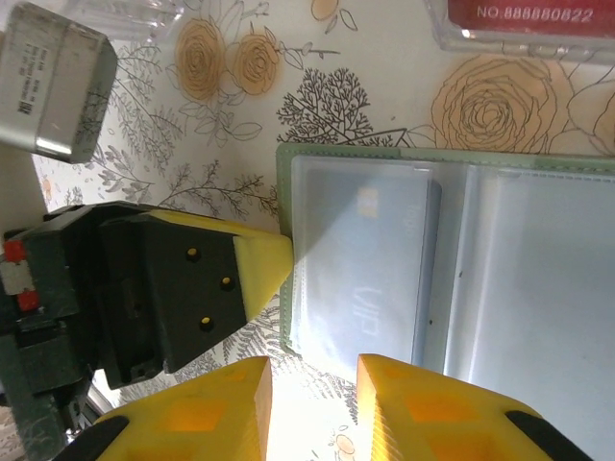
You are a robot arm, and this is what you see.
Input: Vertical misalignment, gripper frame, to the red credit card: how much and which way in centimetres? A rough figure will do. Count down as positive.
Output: -8
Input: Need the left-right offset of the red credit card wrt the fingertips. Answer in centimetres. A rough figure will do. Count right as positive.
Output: +7
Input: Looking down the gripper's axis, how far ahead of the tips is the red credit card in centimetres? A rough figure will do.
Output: 3
